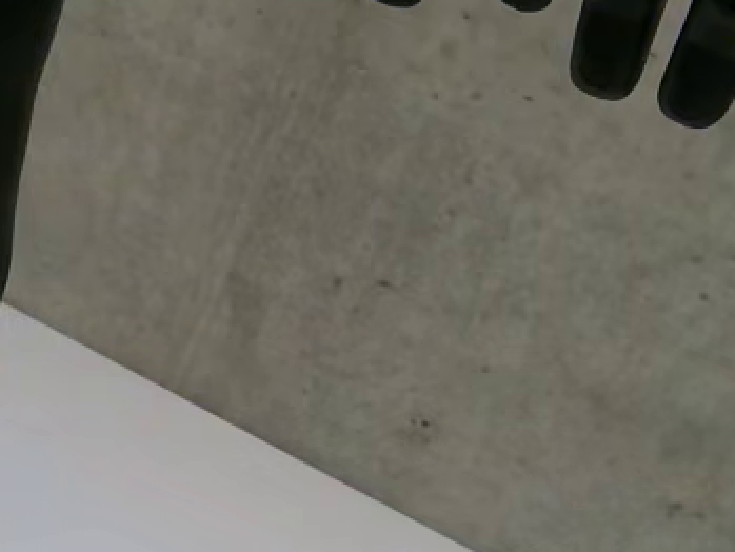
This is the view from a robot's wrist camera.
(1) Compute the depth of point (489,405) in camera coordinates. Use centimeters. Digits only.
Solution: 65.6
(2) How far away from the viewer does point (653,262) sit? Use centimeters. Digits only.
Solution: 61.4
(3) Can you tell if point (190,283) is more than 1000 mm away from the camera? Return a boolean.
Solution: false
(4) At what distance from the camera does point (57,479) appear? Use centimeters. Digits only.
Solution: 54.0
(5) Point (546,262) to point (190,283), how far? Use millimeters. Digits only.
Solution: 298
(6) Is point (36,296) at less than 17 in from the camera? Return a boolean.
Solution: false
